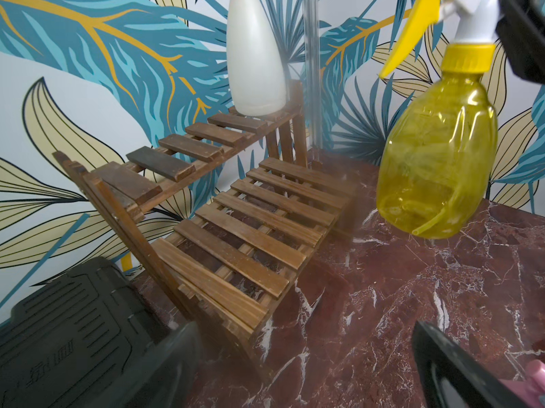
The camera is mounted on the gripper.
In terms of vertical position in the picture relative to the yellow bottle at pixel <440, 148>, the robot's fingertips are further down.
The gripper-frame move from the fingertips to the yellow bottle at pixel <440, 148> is 10.1 cm right, 4.5 cm up and 10.7 cm forward.
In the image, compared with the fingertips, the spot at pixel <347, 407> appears lower.
